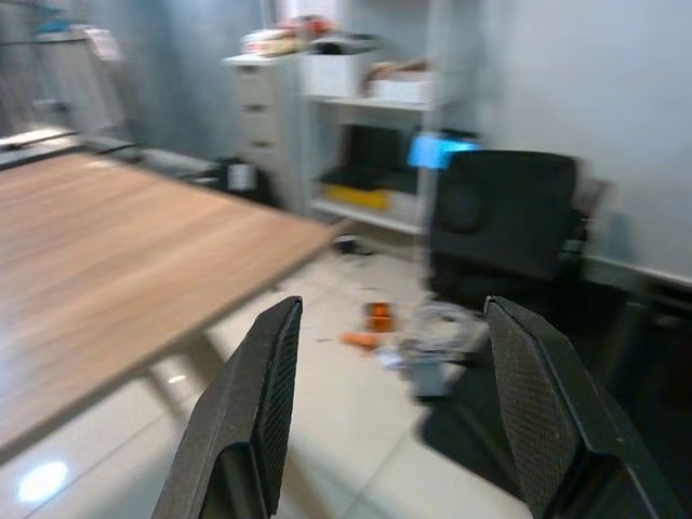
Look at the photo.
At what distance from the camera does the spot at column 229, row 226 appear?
~18.3 in.
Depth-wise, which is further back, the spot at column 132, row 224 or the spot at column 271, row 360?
The spot at column 132, row 224.
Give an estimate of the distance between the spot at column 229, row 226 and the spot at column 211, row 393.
~16.0 in.
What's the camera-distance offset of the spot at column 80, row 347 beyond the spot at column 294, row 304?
~8.2 in.
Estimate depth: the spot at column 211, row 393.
~3.0 in.
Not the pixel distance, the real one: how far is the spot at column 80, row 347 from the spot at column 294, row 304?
~11.1 in.
